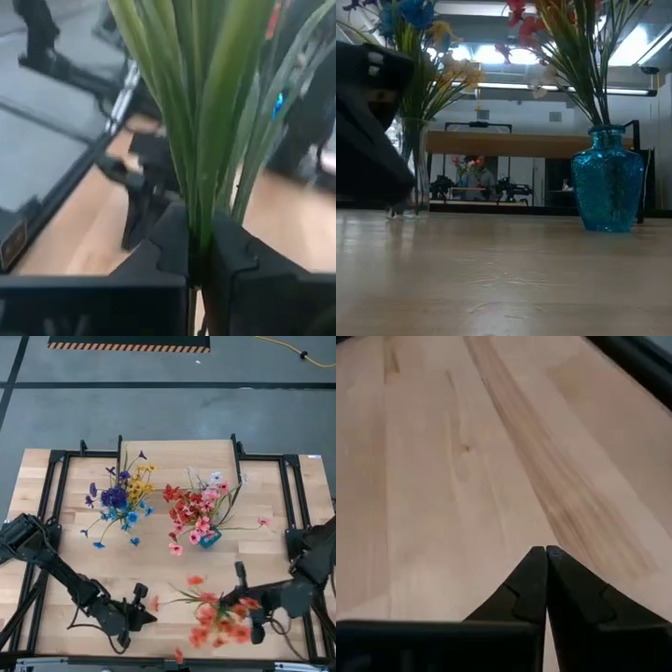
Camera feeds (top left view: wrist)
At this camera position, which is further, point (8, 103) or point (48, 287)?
point (8, 103)

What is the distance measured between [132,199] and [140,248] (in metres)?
0.29

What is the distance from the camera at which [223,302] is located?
62 millimetres

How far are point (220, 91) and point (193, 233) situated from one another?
3.9 centimetres

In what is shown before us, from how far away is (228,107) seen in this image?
0.279 feet

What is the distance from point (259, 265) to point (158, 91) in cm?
5.4

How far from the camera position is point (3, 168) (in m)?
1.29

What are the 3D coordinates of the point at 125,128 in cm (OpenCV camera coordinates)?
(-8.5, -7.9, 60.1)

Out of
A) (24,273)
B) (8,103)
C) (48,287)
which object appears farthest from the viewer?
(8,103)

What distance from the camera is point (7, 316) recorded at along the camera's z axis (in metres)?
0.03

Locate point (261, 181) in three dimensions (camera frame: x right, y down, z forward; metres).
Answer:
(0.187, 0.027, 0.615)

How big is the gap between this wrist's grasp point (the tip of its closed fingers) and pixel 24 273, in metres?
0.28

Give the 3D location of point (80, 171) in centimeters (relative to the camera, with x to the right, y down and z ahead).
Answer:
(-13.5, 0.5, 46.3)

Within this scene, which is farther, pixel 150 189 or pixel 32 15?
pixel 32 15

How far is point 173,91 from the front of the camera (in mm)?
86

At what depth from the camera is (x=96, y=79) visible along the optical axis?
66.7 centimetres

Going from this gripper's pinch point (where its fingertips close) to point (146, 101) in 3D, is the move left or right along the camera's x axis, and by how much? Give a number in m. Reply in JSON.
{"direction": "left", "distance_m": 0.054}

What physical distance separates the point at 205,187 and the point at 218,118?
0.067ft

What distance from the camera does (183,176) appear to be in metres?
0.09

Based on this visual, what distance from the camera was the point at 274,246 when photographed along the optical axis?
1.586ft

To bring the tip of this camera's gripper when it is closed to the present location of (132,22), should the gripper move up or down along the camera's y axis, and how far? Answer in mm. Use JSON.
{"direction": "up", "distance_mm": 60}

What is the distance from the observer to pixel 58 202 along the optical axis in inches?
15.90

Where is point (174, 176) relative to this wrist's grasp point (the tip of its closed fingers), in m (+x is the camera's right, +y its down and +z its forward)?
(0.002, -0.009, 0.241)

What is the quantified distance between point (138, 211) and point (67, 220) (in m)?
0.11

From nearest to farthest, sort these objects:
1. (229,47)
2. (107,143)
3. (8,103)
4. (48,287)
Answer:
1. (48,287)
2. (229,47)
3. (107,143)
4. (8,103)

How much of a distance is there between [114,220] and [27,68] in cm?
42.8

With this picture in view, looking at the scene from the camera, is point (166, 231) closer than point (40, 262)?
Yes
